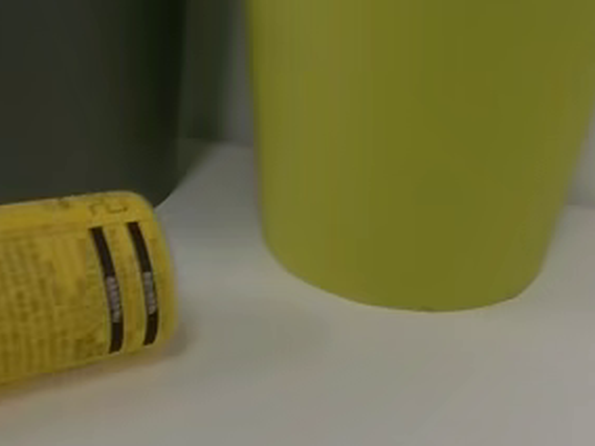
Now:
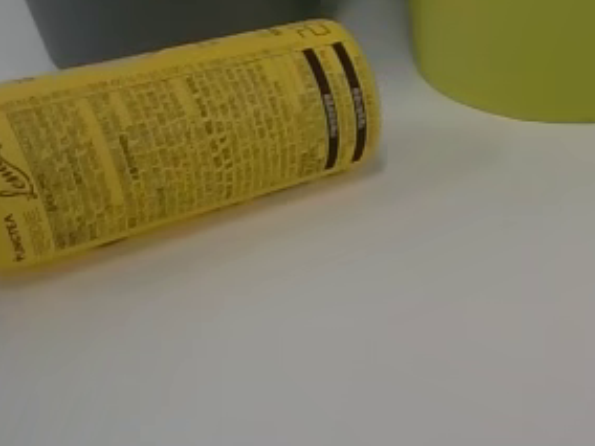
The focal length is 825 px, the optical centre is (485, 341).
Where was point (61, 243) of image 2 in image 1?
out of view
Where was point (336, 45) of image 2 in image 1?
[131, 224]
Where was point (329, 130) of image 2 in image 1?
[112, 315]
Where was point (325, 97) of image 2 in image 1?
[109, 280]
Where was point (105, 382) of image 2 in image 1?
out of view
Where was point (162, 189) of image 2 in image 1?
out of view
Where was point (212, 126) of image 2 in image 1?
out of view
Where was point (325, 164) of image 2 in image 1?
[109, 348]
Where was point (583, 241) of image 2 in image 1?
out of view
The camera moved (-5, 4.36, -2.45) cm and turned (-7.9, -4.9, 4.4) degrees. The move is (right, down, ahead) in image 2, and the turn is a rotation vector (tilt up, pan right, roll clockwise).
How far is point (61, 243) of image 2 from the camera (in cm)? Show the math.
Match in image 1: out of view, so can't triangulate
Depth by eye ≈ 29.2 cm
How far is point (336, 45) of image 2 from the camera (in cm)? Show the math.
Match in image 1: (131, 224)
Lens distortion: small
With the camera's turn undone = (131, 224) rotated by (7.9, 4.9, -4.4) degrees = (191, 136)
Shift in x = 191 − 336 = -145 px
Pixels from centre = 191 − 485 = -294 px
Depth = (focal length × move right − pixels from centre × move ahead) ÷ shift = (825 × (-5) − (-294) × (-2.45)) ÷ (-145) = (-4125 − 720.3) ÷ (-145) = -4845.3 ÷ (-145) = 33.4 cm
